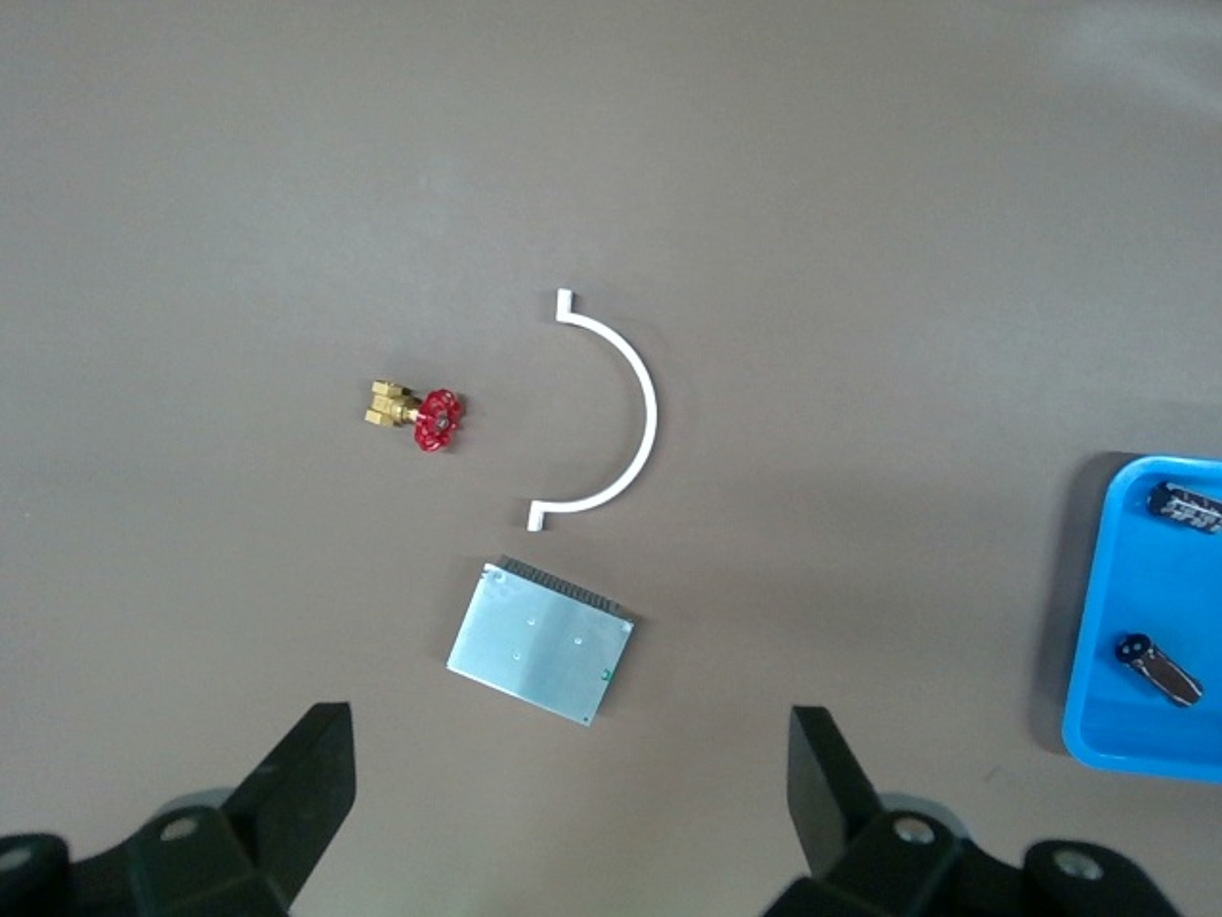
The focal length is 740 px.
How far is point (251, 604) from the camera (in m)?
0.653
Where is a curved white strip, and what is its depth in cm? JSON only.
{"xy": [566, 316], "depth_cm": 59.6}
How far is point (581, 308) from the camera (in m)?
0.608
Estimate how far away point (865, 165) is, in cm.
58.3
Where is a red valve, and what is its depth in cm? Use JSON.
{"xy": [440, 415], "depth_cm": 59.0}
